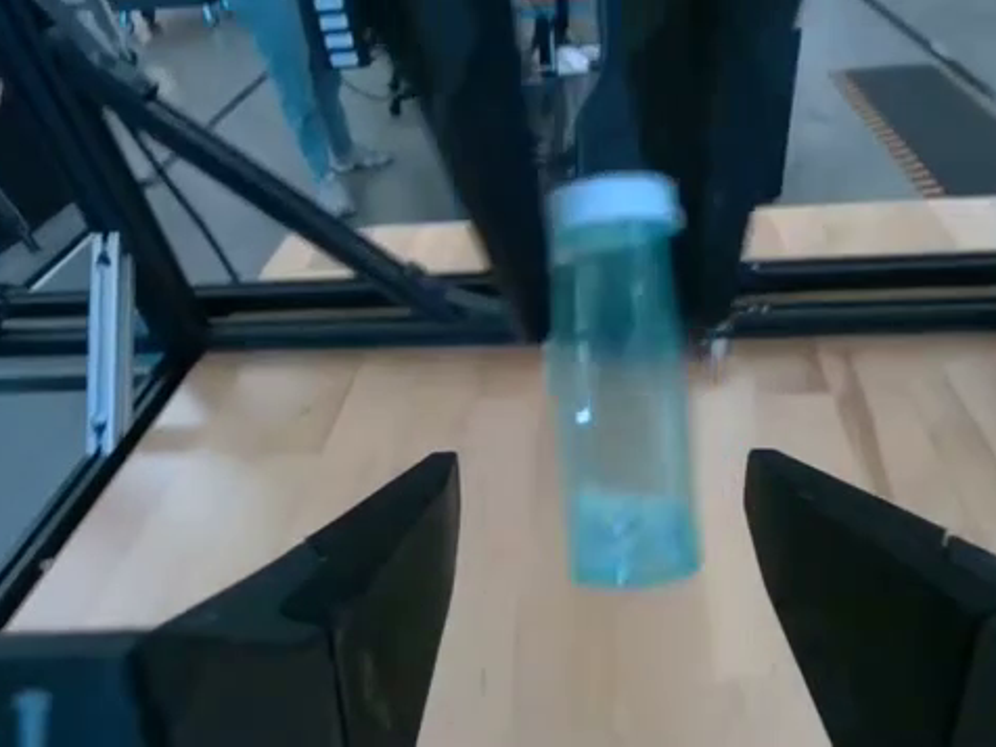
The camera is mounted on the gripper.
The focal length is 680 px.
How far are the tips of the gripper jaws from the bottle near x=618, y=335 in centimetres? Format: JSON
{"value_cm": 2.5}
